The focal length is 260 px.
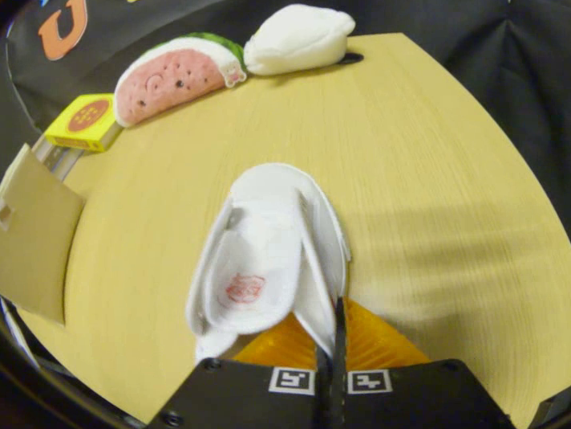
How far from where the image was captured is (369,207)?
7.56 inches

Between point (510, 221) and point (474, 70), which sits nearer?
point (510, 221)

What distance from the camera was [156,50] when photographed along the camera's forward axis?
0.33 meters

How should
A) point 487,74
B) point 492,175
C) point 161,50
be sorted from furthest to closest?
point 487,74
point 161,50
point 492,175

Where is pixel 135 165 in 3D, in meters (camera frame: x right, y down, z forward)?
(-0.255, -0.082, 0.368)

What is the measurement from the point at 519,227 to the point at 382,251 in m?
0.11

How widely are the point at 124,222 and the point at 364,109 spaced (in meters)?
0.34

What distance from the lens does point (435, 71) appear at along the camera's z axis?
0.28m

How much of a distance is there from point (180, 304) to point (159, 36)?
76.5cm

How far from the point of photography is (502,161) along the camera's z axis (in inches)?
6.69

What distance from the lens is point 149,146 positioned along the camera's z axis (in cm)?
38.7

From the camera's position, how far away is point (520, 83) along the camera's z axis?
0.39 metres

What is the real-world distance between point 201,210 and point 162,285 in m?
0.09

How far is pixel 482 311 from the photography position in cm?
11.7

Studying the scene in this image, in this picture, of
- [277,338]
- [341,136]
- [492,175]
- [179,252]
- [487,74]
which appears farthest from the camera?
[487,74]

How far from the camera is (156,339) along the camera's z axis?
180 millimetres

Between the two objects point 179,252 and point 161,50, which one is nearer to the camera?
point 179,252

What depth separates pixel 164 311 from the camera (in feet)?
0.64

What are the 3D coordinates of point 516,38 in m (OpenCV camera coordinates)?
(0.588, -0.543, 0.303)

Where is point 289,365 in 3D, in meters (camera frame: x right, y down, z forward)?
(-0.003, 0.069, 0.086)

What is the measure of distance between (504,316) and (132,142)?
60.2 cm

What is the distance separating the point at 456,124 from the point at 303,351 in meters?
0.27

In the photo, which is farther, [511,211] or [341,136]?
[341,136]
